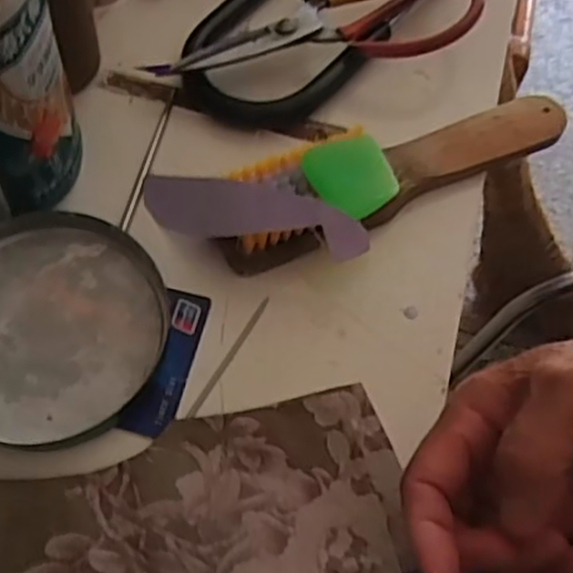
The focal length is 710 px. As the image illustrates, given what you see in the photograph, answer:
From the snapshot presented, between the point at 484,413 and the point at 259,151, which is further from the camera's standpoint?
the point at 259,151

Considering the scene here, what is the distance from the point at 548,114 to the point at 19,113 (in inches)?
12.09

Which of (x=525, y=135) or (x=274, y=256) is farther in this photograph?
(x=525, y=135)

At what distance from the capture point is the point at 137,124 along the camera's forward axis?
44.6 cm

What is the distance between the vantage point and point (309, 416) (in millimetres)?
359

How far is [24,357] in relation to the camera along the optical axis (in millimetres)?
357

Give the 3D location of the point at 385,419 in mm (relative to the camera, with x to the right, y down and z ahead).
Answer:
(51, 69, 364)

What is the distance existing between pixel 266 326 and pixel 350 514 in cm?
10.8

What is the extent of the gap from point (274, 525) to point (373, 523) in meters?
0.05

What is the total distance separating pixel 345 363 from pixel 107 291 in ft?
0.44

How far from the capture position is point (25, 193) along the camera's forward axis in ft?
1.23

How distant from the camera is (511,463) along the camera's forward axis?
260mm

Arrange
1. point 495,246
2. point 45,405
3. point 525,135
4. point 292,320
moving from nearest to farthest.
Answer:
point 45,405
point 292,320
point 525,135
point 495,246

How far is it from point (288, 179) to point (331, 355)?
9.7 cm

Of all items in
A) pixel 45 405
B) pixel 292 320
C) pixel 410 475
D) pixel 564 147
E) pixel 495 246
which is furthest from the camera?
pixel 564 147

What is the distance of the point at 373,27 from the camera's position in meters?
0.47

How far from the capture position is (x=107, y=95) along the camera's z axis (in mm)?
451

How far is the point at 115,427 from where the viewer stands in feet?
1.14

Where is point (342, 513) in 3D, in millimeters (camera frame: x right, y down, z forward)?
(28, 110, 338)

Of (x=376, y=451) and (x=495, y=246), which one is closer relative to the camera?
(x=376, y=451)

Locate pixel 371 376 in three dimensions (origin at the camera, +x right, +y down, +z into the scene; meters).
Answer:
(0.045, 0.048, 0.375)

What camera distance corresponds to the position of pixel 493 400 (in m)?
0.29

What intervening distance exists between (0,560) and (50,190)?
194mm
